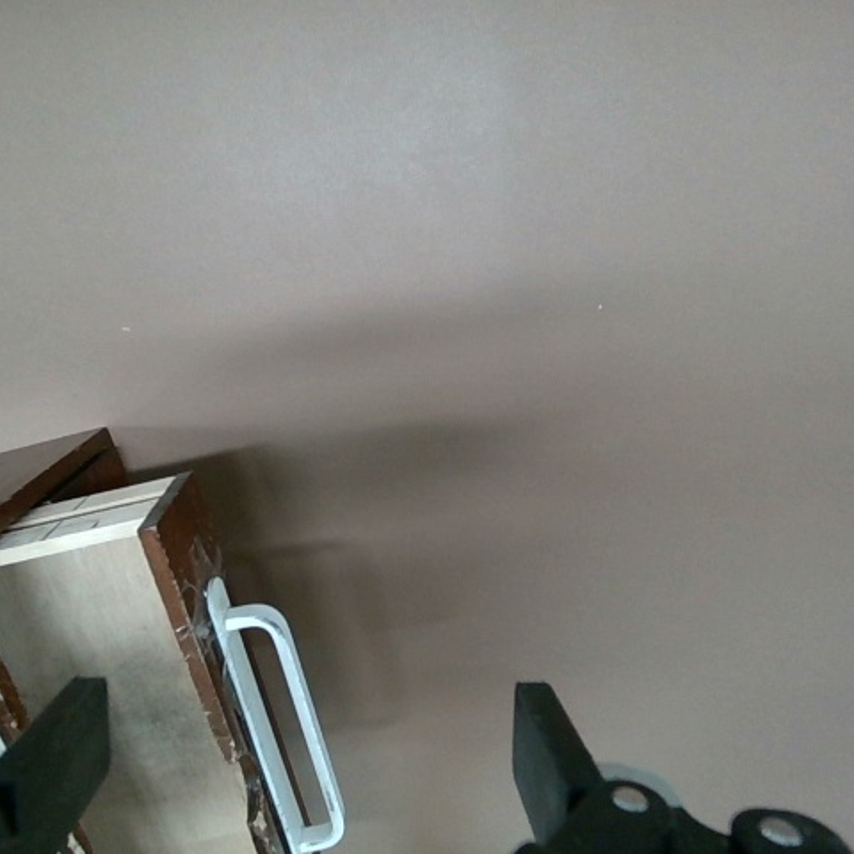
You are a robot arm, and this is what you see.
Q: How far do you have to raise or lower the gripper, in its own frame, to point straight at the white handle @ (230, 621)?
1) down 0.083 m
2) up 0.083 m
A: 1
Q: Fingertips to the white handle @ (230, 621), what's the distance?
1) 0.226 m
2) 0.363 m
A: 1
